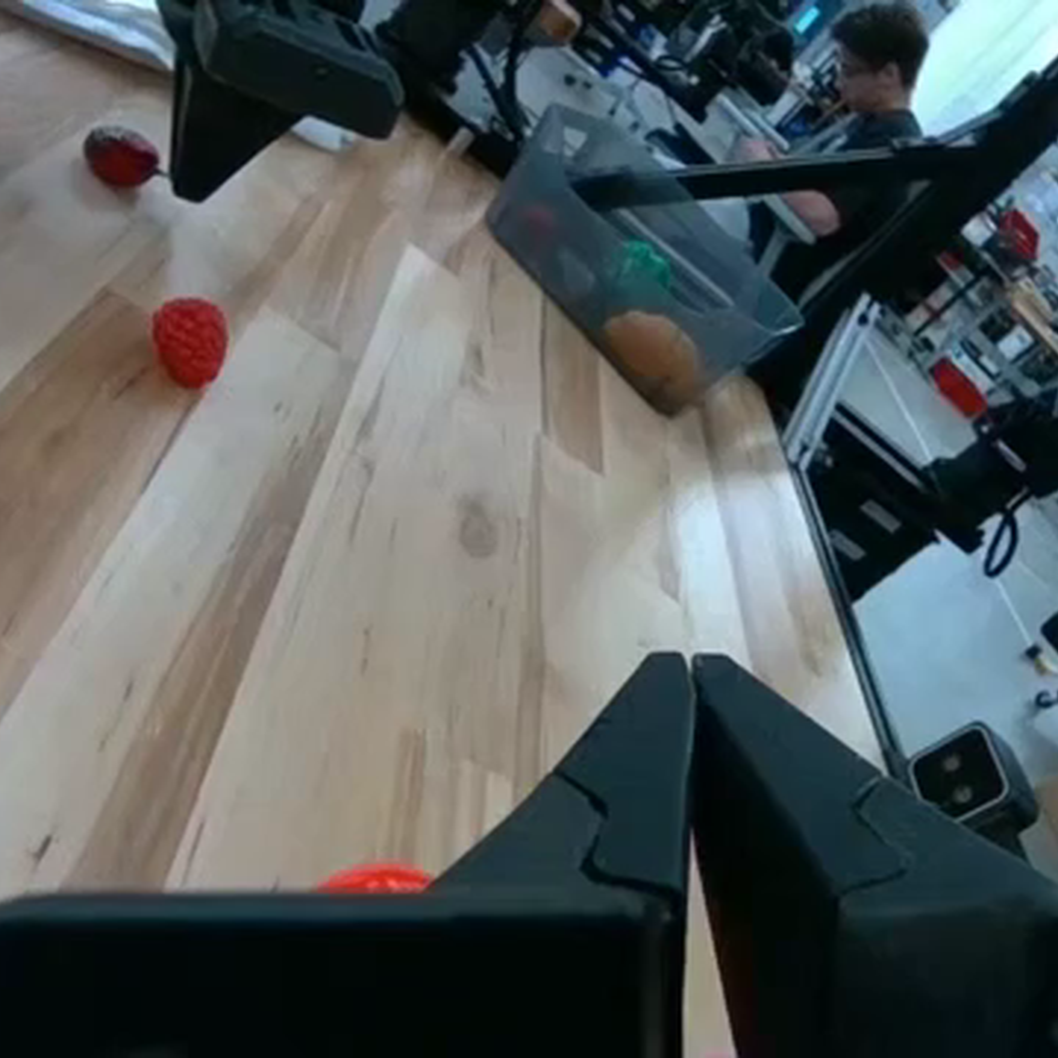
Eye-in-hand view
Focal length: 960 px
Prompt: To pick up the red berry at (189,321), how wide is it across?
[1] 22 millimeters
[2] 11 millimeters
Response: [1]

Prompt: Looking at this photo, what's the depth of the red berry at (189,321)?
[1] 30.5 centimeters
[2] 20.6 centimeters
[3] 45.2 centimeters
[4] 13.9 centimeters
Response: [1]

